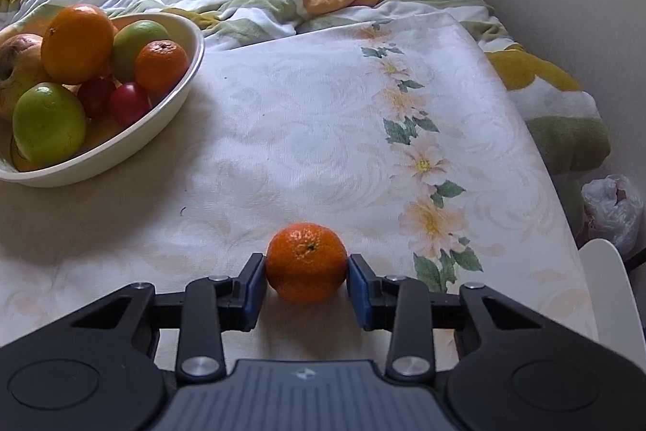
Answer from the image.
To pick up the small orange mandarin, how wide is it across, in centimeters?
3.0 centimetres
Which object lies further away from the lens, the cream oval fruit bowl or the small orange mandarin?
the cream oval fruit bowl
